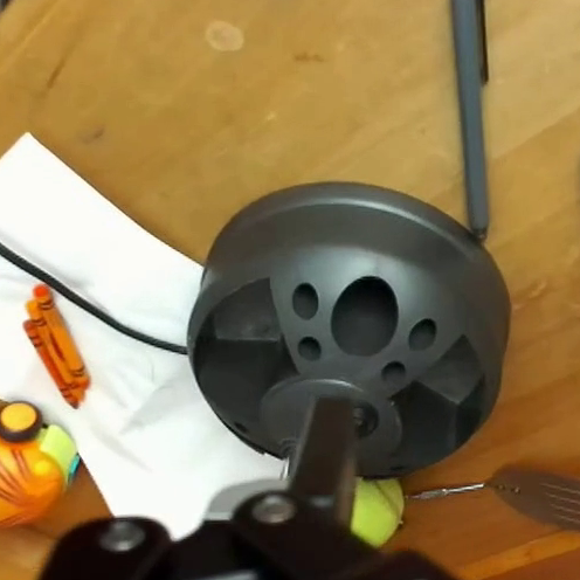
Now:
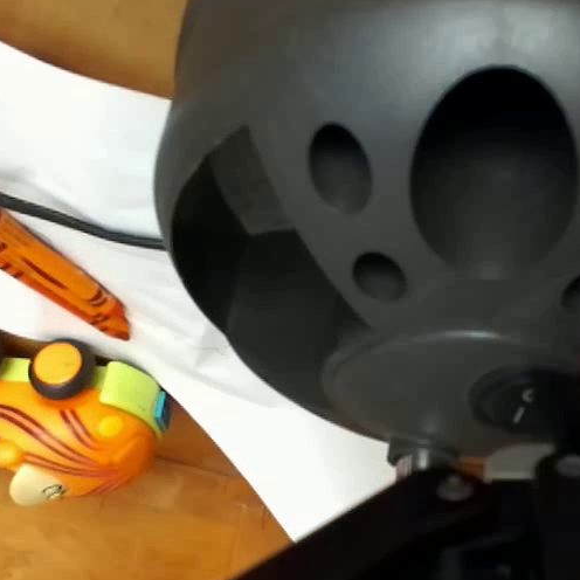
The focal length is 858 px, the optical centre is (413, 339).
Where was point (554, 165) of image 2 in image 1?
[387, 318]
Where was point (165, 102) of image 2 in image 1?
[197, 261]
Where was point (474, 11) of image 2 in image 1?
[369, 256]
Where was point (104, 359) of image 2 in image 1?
[47, 423]
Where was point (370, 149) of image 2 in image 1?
[319, 295]
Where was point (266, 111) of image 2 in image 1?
[278, 273]
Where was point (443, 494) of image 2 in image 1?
on the gripper
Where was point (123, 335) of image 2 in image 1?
[76, 403]
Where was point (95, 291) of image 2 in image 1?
[80, 366]
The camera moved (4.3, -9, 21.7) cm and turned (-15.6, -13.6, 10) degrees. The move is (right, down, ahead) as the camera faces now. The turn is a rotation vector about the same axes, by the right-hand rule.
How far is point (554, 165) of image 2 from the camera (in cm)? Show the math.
Same point in image 1: (387, 318)
Lens distortion: small
Without the rotation = (387, 318) rotated by (15.6, 13.6, -10) degrees = (572, 60)
Parallax in y = 60 − 165 = -105 px
Pixels from centre = 60 − 339 = -279 px
Depth = (focal length × move down − pixels from centre × move ahead) ÷ parallax = (858 × (-9) − (-279) × 21.7) ÷ (-105) = (-7722 − (-6054.3)) ÷ (-105) = -1667.7 ÷ (-105) = 15.9 cm
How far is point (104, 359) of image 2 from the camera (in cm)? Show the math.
Same point in image 1: (47, 423)
Lens distortion: small
Without the rotation = (47, 423) rotated by (15.6, 13.6, -10) degrees = (268, 232)
Parallax in x = 268 − 104 = 164 px
Pixels from centre = 268 − 413 = -145 px
Depth = (focal length × move right − pixels from centre × move ahead) ÷ parallax = (858 × 4.3 − (-145) × 21.7) ÷ 164 = (3689.4 − (-3146.5)) ÷ 164 = 6835.9 ÷ 164 = 41.7 cm
